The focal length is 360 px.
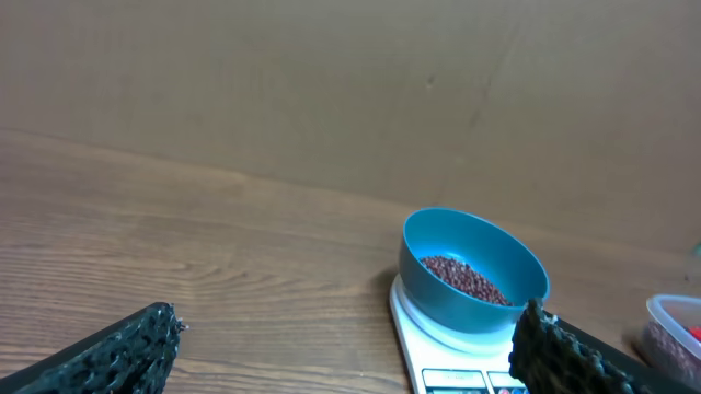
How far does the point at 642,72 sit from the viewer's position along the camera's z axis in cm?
60.2

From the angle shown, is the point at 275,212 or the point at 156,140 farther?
the point at 156,140

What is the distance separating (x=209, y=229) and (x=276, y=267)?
0.361ft

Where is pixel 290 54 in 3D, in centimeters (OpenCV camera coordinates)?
(-9.3, -22.1, 54.4)

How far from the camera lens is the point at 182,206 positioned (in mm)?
502

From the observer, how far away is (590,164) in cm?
68.8

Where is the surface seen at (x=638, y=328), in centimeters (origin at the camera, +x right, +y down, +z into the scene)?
(43.2, 19.7, 53.0)

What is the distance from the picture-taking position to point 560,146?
66.1 centimetres

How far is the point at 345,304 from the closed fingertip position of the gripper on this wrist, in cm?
33.9

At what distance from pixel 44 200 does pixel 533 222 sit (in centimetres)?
83.0

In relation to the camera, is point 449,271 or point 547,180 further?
point 547,180

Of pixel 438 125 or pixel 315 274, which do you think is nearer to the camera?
pixel 315 274

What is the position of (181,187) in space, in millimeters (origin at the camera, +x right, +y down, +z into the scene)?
(-260, -16, 542)

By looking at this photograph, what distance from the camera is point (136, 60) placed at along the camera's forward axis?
20.86 inches

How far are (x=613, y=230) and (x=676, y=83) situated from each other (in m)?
0.316

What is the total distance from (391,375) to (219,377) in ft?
0.534

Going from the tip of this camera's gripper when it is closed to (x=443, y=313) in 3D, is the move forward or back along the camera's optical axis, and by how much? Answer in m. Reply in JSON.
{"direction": "forward", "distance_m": 0.261}

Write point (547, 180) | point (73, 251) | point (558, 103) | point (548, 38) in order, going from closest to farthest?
point (73, 251)
point (548, 38)
point (558, 103)
point (547, 180)

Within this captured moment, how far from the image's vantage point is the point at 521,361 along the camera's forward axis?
0.305 feet

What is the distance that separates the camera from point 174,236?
1.459 ft

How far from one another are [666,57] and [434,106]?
1.305ft

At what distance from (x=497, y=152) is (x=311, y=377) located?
0.514 meters

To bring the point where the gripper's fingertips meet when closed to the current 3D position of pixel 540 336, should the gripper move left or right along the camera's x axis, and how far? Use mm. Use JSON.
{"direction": "right", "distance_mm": 46}

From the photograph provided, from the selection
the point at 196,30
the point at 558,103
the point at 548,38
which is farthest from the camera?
the point at 558,103

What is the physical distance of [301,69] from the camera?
0.556 metres

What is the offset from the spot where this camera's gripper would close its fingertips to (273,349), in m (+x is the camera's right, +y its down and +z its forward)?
(-0.075, 0.113, 0.249)

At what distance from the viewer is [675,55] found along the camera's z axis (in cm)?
59.3
